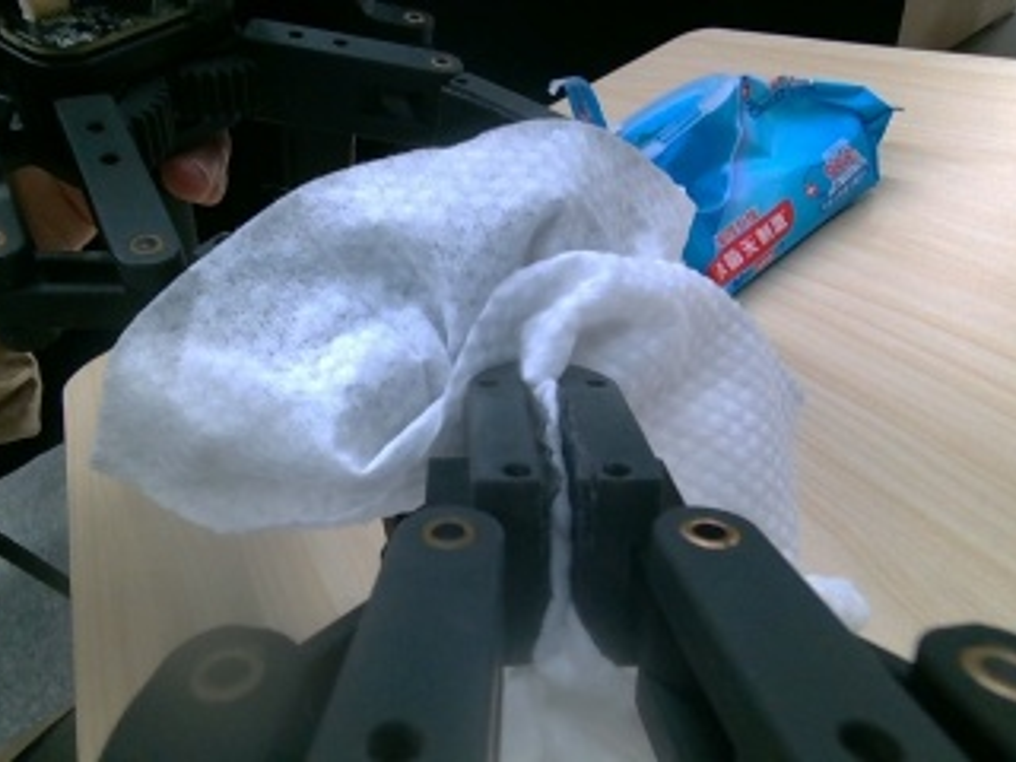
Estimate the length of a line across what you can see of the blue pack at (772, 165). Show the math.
Actual size: about 9.0 cm
Edge pixels: (707, 78), (818, 225)
Apparent size = sqrt((818 - 707)^2 + (225 - 78)^2) = 184 px
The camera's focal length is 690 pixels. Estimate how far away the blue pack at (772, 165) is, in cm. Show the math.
Distance from the camera = focal length * actual size / apparent size = 690 * 9.0 / 184 = 33.8 cm
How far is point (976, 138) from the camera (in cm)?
36.2
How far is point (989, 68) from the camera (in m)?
0.407
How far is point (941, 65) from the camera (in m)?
0.427
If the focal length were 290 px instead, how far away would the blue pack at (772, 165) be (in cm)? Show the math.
Distance from the camera = focal length * actual size / apparent size = 290 * 9.0 / 184 = 14.2 cm
